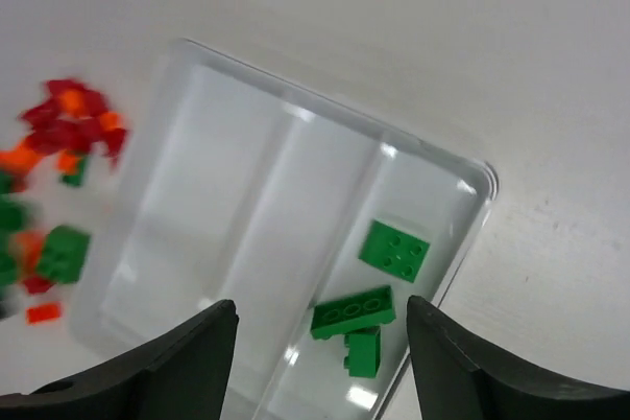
From the camera's view, which side of the green lego at (397, 253) faces away from the small green brick at (66, 245), right or left, so a sideways reach there won't hit the small green brick at (66, 245)? Answer in JSON.
=> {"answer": "right"}
Mirror the photo across its vertical centre line. From the small green brick at (66, 245), which way is the green lego at (397, 253) now, right or left? Answer in JSON.
=> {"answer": "left"}
